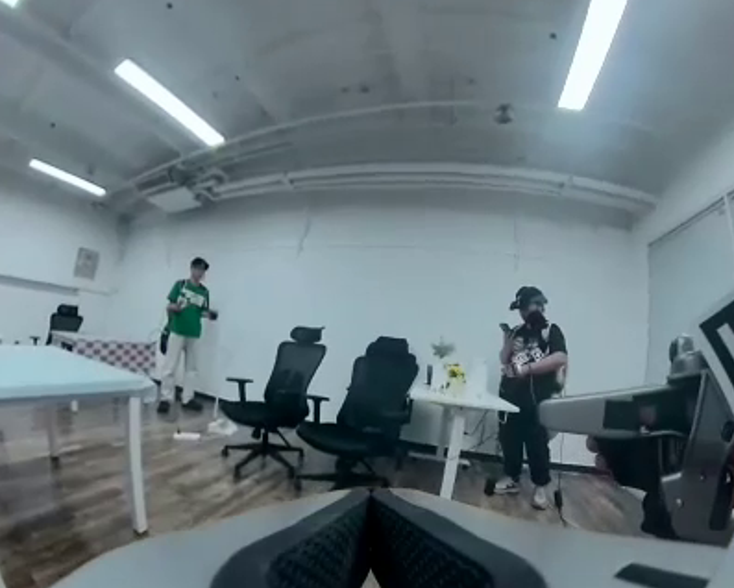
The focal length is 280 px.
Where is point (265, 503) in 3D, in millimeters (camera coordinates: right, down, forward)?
(-599, 1179, 1263)

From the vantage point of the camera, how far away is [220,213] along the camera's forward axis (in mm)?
3947

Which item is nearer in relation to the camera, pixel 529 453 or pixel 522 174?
pixel 529 453

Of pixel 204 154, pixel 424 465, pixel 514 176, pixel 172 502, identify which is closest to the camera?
pixel 172 502

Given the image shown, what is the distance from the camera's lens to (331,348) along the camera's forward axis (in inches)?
116.27

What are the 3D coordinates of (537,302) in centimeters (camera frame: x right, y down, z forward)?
(124.9, 2.2, 189.4)

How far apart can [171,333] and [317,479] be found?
2.429m

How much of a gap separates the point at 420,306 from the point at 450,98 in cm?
224.8

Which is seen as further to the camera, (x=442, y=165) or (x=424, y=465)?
(x=442, y=165)

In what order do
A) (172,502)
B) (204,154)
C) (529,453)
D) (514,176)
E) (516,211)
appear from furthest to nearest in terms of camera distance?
(204,154) → (516,211) → (514,176) → (529,453) → (172,502)

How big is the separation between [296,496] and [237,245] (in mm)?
3271

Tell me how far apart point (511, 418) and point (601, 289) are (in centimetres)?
172.9

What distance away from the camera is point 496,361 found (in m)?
2.487

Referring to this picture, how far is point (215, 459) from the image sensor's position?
5.561 ft

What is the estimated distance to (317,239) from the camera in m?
3.358

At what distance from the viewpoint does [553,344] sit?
176.4cm

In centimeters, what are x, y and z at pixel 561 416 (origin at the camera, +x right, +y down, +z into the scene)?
(15.0, 8.8, 17.4)

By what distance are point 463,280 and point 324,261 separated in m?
1.544

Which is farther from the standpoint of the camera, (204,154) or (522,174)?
(204,154)

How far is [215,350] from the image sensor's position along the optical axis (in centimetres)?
336.2

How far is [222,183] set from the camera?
11.095 ft

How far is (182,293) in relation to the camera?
2935 millimetres

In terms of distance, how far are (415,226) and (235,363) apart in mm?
2681
